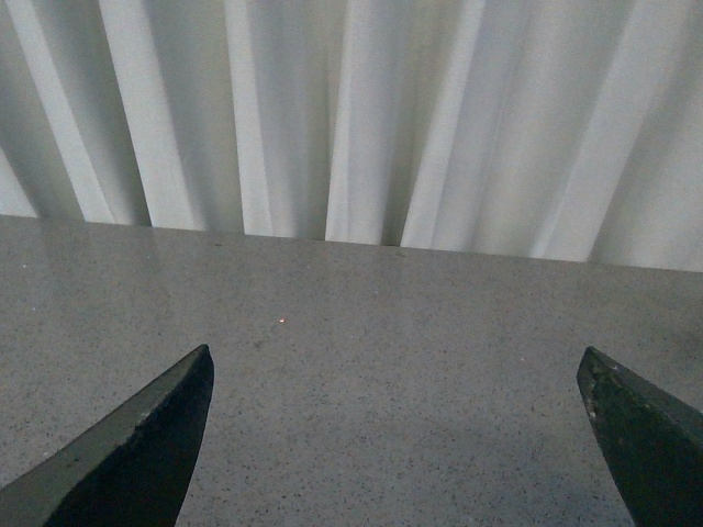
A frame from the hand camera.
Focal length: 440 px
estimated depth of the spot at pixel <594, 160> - 57 cm
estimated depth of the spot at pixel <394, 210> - 69 cm
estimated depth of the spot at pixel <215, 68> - 58 cm
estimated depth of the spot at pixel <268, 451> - 37 cm
